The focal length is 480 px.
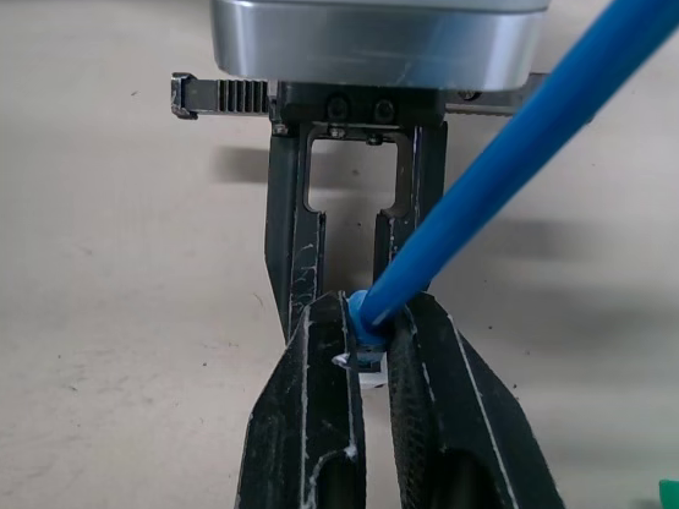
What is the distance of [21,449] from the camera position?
0.14 metres

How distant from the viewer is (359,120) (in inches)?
4.57

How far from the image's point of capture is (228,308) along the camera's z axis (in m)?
0.15

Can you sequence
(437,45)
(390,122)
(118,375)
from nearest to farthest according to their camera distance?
(437,45) → (390,122) → (118,375)

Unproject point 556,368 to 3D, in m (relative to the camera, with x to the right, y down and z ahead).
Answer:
(0.068, 0.036, 0.154)

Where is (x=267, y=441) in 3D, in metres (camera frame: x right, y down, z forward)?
(-0.009, 0.024, 0.061)

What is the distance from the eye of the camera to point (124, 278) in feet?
0.50

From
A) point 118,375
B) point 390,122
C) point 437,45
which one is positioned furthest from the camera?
point 118,375

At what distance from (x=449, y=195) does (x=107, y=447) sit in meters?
0.13

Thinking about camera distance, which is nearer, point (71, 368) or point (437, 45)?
point (437, 45)

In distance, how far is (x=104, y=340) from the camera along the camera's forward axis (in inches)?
5.78

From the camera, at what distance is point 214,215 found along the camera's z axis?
0.16 m

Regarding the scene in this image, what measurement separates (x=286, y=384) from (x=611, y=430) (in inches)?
5.00

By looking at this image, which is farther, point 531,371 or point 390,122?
point 531,371

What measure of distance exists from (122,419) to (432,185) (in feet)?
0.37

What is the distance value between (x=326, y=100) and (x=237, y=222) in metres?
0.06

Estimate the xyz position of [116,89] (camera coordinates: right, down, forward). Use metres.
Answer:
(-0.082, -0.061, 0.173)

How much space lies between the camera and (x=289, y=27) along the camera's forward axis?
0.237 ft

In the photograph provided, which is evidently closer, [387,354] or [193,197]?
[387,354]

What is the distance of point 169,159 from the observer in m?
0.17

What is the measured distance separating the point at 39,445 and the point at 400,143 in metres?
0.13

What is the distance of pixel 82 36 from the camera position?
0.590ft

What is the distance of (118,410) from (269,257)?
0.223 feet
